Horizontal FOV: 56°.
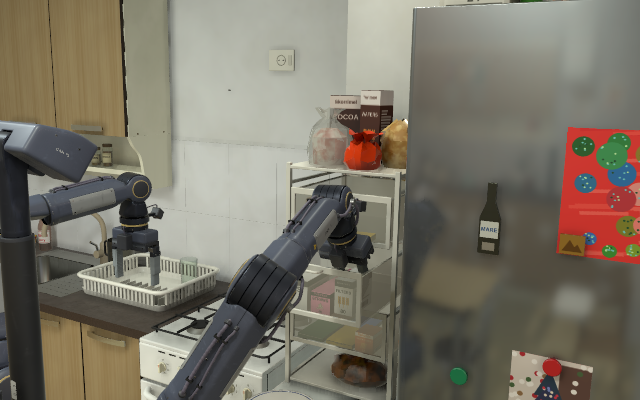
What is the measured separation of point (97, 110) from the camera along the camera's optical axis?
2590mm

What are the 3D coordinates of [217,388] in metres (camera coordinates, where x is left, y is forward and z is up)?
(0.163, 0.962, -0.300)

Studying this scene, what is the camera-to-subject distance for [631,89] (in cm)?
94.5

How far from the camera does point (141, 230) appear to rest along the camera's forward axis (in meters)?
1.45

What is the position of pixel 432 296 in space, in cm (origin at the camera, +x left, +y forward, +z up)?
(-21.6, 116.0, -18.5)

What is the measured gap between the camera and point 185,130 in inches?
107.93

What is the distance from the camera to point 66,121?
2.69 meters

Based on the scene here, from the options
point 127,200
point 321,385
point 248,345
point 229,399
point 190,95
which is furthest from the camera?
point 190,95

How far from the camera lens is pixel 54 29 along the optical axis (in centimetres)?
264.1

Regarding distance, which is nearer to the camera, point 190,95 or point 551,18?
point 551,18

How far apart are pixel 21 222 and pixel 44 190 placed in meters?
2.54

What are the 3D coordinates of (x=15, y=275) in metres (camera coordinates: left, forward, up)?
(0.483, 0.957, -0.120)

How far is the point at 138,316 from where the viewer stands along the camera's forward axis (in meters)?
2.33

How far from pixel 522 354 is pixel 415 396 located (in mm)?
240

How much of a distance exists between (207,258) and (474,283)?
1.86 m

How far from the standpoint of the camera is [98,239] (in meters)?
3.12

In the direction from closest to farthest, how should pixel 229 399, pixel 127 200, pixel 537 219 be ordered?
pixel 537 219 → pixel 127 200 → pixel 229 399

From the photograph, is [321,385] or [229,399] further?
[229,399]

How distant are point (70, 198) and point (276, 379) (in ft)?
2.90

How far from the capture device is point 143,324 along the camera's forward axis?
88.71 inches

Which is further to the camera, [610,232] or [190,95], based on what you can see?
[190,95]

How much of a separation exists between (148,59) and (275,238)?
3.106 feet

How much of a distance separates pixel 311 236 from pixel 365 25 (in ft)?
2.80
